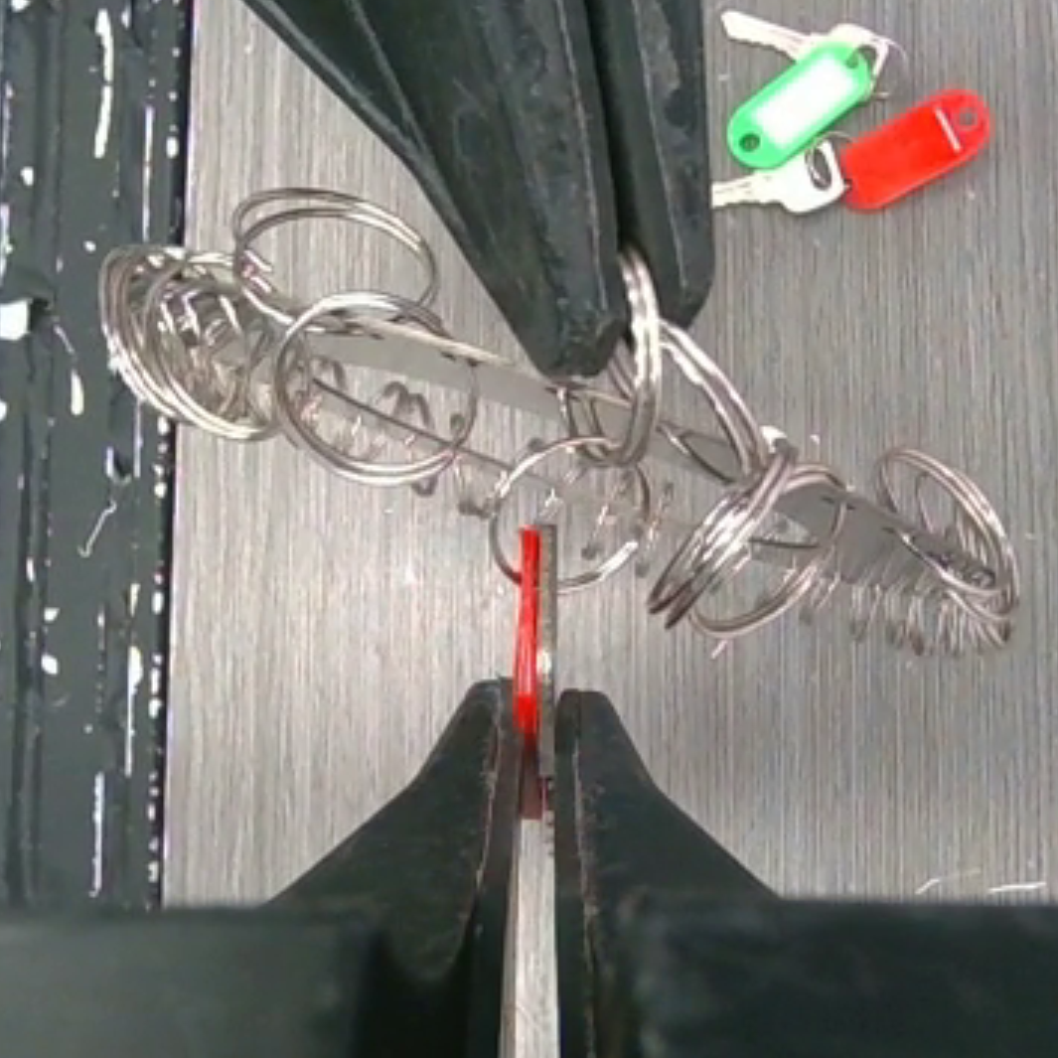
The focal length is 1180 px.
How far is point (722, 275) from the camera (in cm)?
36.6
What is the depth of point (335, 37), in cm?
11.8
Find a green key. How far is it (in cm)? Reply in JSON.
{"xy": [788, 114], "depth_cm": 36.0}
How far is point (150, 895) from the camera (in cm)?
37.3
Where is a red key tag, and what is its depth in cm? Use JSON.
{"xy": [940, 135], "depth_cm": 35.2}
